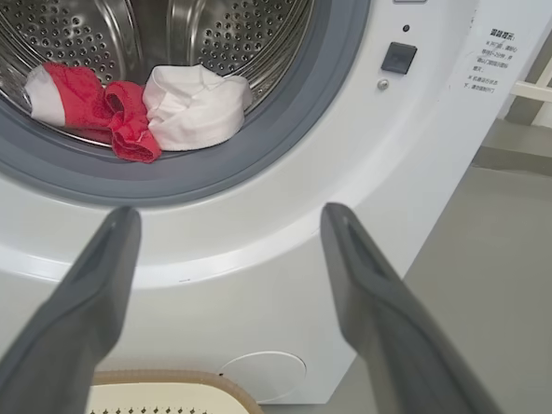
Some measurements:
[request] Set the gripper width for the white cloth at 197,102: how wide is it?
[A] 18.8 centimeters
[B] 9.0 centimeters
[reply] B
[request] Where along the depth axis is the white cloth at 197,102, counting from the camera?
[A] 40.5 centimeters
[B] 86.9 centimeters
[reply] A
